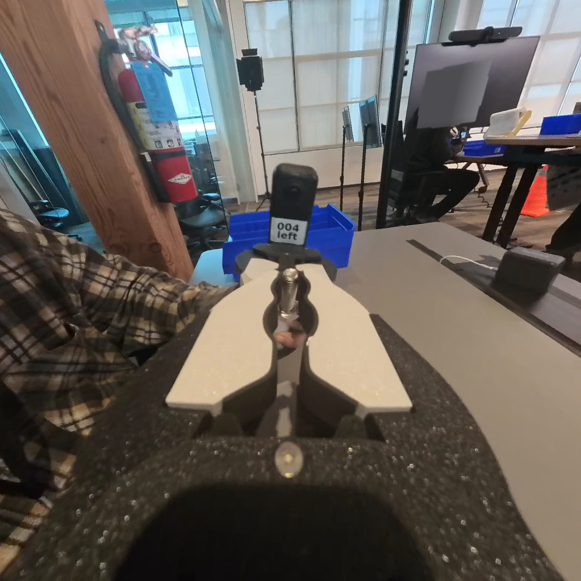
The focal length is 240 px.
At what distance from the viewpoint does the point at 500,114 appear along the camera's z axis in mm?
2247

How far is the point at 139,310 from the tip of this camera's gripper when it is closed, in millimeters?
335

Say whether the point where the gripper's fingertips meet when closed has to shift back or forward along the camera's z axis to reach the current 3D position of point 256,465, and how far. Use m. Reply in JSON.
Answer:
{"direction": "back", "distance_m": 0.096}

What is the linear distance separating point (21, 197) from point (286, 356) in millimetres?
2348

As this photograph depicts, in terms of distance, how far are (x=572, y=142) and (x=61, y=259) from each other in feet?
7.163

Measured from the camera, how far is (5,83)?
9.732 feet

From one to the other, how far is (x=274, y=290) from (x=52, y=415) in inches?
12.80

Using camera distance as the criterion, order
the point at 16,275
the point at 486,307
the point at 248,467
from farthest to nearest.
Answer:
the point at 486,307
the point at 16,275
the point at 248,467

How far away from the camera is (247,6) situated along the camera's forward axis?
3.624 m

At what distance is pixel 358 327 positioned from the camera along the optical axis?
0.290ft

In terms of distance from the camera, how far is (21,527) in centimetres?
21.0

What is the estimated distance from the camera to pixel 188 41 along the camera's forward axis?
11.418 feet

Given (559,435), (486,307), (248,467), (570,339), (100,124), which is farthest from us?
(100,124)

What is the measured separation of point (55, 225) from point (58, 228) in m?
0.048

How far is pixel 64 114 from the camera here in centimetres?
55.3

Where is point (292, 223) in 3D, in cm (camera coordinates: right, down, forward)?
(0.2, -7.3, 26.6)

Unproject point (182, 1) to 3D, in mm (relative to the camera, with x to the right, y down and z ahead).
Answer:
(-1389, -3733, 3147)

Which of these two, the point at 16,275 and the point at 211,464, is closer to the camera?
the point at 211,464

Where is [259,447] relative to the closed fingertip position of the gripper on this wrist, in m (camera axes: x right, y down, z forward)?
(-0.006, 0.042, -0.093)

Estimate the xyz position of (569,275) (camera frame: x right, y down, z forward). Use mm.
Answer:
(2011, -108, 1754)

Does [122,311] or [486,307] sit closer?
[122,311]

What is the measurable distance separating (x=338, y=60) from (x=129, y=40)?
16.516 feet

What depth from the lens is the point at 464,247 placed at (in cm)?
61.0

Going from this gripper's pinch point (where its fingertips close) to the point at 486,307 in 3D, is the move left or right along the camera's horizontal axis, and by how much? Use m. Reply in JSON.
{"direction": "right", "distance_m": 0.334}

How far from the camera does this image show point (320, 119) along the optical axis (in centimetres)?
453.0

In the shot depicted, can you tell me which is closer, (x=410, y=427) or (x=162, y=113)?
(x=410, y=427)

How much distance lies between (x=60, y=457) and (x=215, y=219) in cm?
227.1
